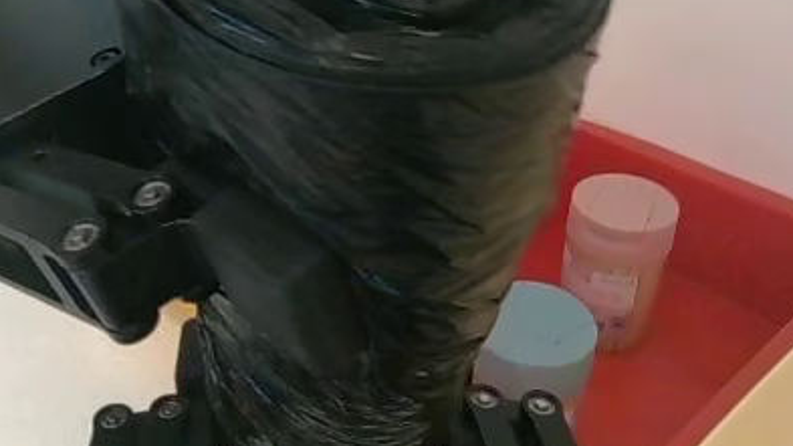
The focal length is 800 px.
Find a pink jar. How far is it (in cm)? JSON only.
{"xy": [620, 231], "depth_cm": 36.7}
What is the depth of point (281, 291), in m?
0.10
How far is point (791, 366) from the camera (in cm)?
30.3
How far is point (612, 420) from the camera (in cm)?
37.4
